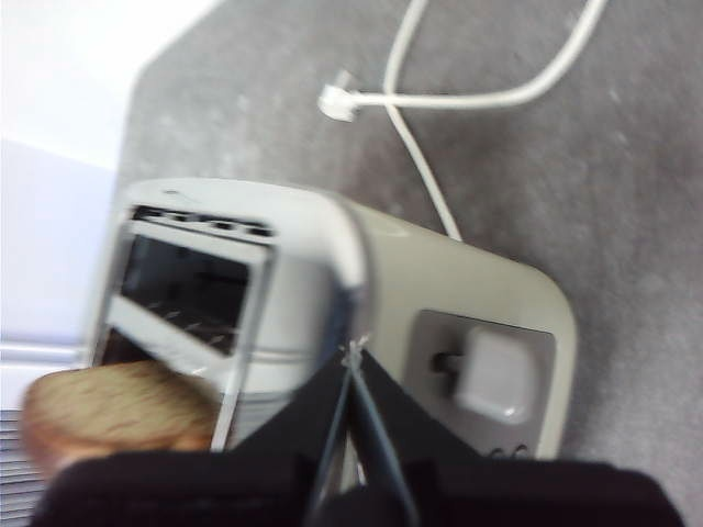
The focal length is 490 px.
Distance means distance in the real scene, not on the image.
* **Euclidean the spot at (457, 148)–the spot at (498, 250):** 84mm
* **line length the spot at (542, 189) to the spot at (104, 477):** 290mm
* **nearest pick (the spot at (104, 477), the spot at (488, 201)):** The spot at (104, 477)
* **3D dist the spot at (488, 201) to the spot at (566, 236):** 59mm
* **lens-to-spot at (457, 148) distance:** 351mm
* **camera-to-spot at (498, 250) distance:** 314mm
